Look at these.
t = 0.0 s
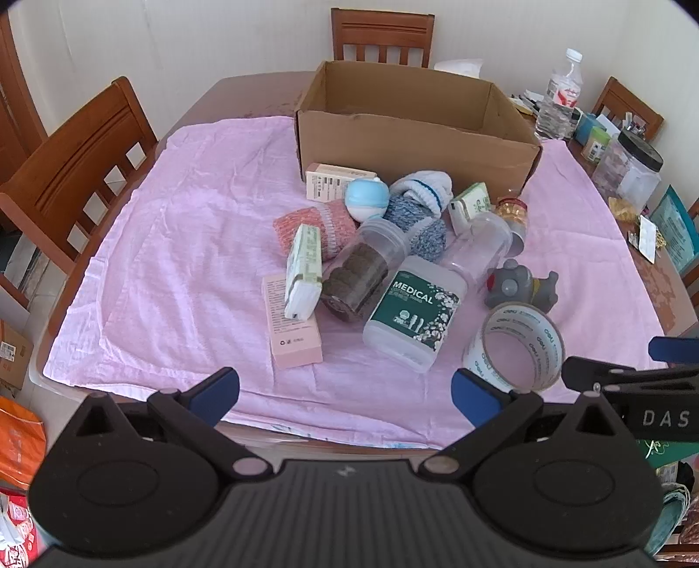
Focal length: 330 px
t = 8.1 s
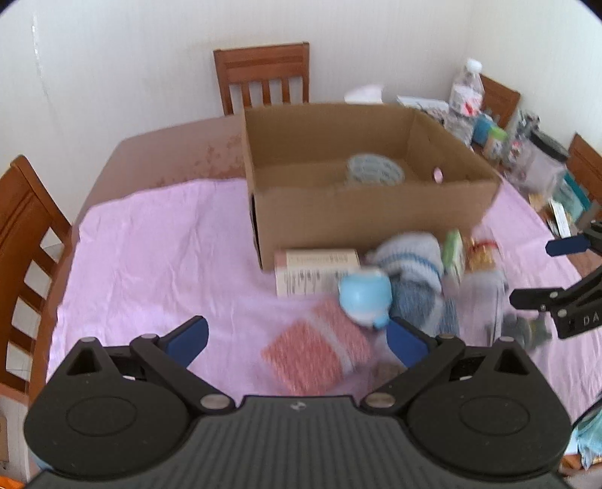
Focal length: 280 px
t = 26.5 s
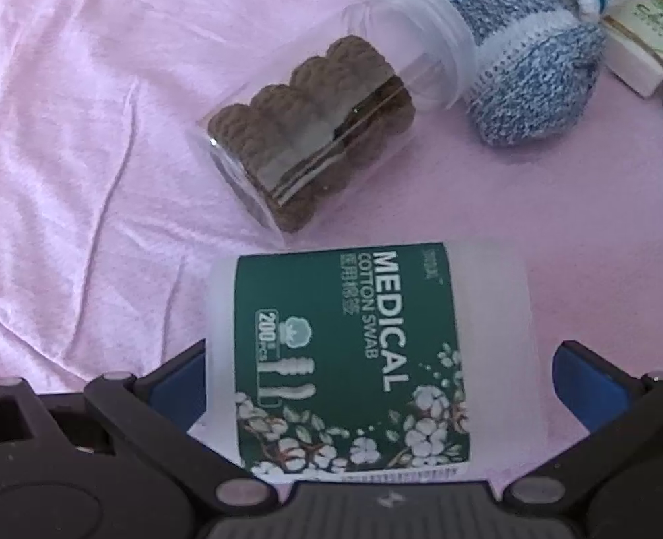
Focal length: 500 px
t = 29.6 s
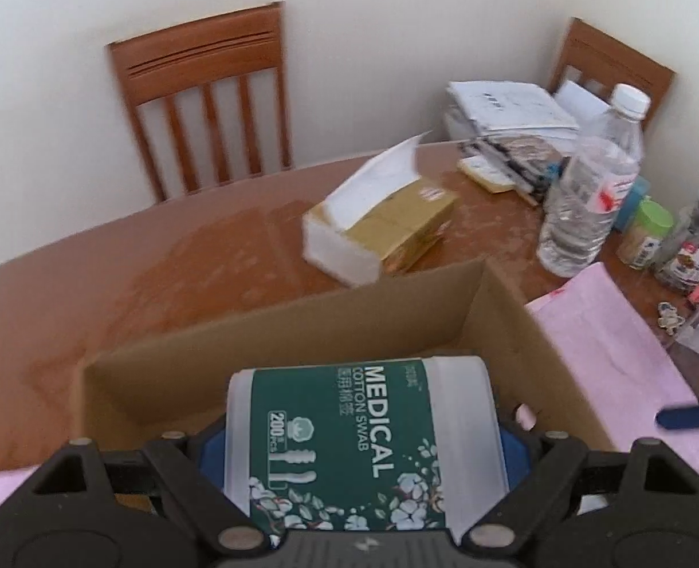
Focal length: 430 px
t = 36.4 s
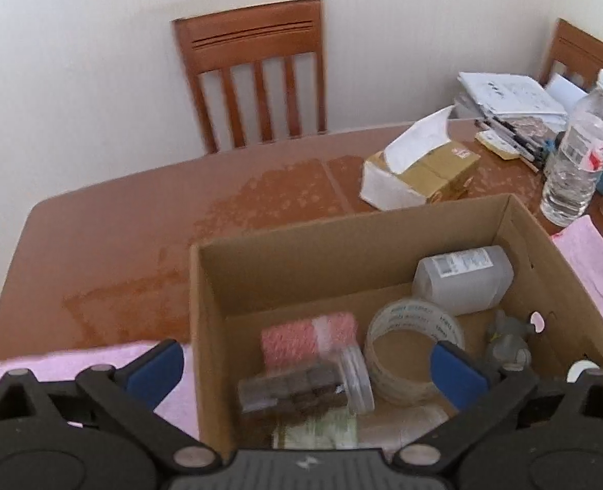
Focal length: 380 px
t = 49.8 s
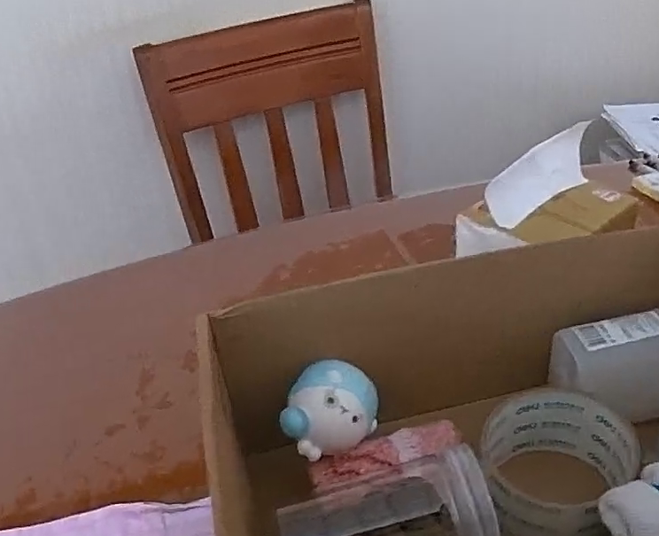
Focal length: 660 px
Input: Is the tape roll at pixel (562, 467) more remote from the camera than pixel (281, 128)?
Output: no
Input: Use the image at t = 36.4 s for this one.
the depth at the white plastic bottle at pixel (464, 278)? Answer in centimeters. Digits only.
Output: 31.2
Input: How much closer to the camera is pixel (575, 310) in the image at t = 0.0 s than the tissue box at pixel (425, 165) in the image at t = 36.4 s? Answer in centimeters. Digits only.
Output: 12.2
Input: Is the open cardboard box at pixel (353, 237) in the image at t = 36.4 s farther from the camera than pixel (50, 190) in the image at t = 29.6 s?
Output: no
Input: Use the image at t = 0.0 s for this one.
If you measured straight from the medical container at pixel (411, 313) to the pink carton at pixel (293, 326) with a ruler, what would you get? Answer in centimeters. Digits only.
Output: 9.5
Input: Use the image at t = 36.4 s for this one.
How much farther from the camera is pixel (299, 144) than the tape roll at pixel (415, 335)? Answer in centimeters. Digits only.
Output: 23.9
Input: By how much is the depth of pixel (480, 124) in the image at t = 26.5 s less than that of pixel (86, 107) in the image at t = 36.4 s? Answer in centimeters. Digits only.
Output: 74.0
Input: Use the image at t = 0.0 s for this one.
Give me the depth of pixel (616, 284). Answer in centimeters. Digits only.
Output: 32.8
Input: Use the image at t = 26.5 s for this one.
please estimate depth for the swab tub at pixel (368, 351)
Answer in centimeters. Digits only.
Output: 11.9
